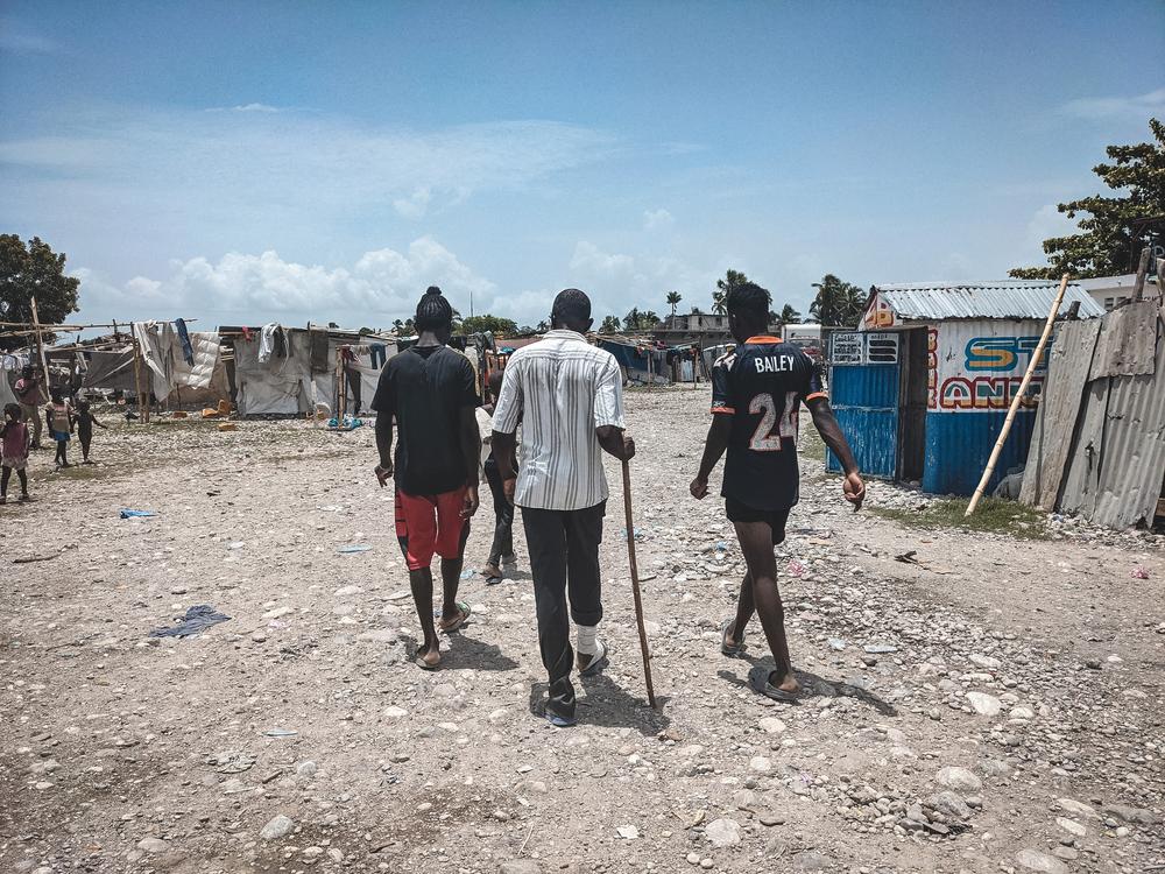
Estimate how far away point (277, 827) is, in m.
2.575
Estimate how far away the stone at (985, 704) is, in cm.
339.3
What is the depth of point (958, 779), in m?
2.781
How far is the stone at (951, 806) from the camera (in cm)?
262.7
